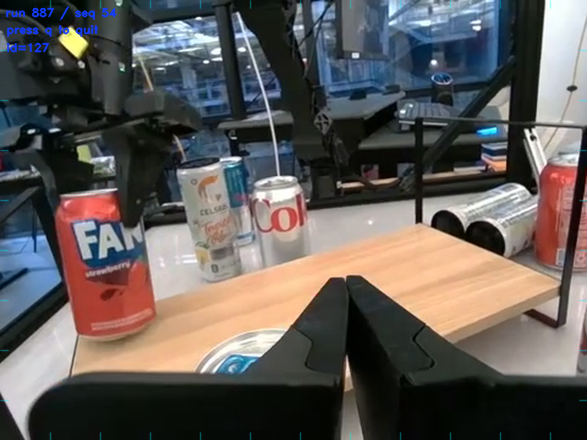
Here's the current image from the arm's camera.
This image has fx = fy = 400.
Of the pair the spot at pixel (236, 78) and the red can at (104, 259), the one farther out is the spot at pixel (236, 78).
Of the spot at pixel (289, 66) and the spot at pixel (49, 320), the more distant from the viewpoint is the spot at pixel (289, 66).
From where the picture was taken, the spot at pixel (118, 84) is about 13.2 in away.
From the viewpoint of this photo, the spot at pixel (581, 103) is 113.6 in away.
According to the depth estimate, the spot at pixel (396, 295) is 14.0 in from the camera.
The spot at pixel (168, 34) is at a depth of 125.5 in.
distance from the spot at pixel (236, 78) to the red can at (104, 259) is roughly 39.1 in
